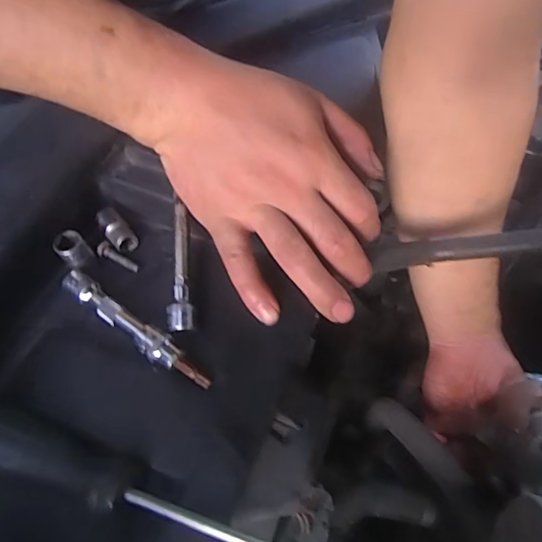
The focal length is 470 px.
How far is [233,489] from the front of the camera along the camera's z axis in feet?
0.708

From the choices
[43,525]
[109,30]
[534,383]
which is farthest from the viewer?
[534,383]

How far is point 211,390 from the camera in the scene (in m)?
0.243

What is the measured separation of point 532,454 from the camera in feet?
0.888

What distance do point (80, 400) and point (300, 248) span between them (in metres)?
0.142

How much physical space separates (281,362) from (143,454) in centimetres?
8.2

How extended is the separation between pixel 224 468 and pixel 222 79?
202mm

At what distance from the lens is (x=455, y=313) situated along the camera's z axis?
359mm

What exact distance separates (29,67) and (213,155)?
0.312 feet

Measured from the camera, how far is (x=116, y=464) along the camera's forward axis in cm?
21.1

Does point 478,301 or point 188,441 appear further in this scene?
point 478,301

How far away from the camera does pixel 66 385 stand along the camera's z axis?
0.257 meters

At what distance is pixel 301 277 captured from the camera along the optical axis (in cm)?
24.8

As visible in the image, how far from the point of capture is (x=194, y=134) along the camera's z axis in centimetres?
25.9

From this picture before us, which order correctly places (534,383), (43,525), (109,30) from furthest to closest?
(534,383)
(109,30)
(43,525)

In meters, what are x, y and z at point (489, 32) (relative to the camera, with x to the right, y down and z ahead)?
(0.114, -0.125, 0.245)

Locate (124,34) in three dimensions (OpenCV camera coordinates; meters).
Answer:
(-0.072, -0.117, 0.242)

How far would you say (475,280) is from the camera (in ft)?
1.124

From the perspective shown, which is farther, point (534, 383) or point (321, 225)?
point (534, 383)

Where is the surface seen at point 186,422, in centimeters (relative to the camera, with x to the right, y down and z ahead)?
(-4.3, 7.7, 23.6)

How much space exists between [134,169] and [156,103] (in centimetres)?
6.5

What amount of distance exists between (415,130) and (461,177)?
44 millimetres

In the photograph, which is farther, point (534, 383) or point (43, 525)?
point (534, 383)
